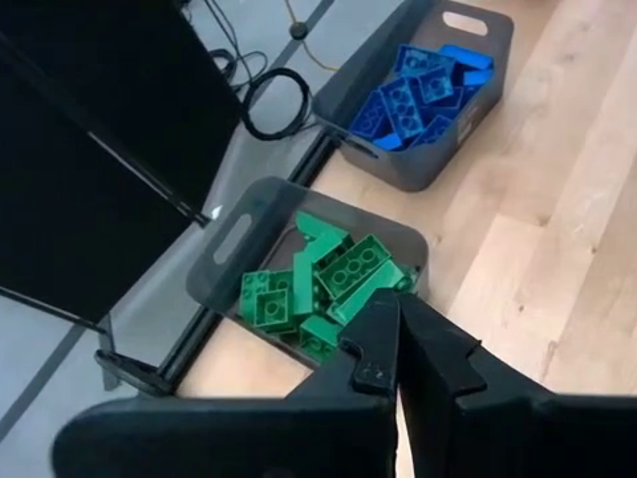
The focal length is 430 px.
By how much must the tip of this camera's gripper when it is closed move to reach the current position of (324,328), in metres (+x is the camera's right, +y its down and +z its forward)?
(-0.013, 0.059, 0.274)

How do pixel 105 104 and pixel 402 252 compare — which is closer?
pixel 402 252

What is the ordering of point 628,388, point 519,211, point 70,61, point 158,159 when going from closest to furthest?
point 628,388, point 519,211, point 70,61, point 158,159

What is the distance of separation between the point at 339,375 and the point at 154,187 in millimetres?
1567

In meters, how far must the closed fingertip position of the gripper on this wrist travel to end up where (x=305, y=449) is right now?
0.076

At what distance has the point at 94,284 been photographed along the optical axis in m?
1.560

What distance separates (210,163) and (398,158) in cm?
144.3

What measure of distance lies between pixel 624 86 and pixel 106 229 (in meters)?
1.465

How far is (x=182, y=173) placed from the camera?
1.615m

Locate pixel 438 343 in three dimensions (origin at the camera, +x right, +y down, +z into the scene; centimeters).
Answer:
(2.1, 1.8, 7.4)

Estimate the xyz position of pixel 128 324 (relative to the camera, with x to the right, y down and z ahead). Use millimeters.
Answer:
(-689, 313, 1623)

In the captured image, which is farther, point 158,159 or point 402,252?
point 158,159

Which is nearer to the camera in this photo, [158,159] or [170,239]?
[158,159]

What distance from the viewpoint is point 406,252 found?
1.216ft

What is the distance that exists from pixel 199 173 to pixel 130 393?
0.816 m

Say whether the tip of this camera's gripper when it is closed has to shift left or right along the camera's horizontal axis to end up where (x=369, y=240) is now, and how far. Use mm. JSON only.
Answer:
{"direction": "right", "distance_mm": 27}

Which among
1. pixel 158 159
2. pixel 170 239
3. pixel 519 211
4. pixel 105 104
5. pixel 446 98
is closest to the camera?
pixel 519 211

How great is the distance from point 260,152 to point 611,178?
1.508 metres

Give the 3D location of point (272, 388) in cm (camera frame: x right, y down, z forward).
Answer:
(-4.3, 14.2, 41.3)

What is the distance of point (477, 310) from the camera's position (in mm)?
378

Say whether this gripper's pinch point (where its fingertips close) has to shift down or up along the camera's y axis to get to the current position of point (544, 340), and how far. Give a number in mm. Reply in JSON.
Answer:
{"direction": "down", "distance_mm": 66}

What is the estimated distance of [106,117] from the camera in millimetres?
1315

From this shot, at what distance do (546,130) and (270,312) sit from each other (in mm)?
341

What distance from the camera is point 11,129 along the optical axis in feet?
3.752

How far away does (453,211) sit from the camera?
1.415 ft

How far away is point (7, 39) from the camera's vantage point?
1061 millimetres

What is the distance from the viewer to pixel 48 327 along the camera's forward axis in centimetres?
175.3
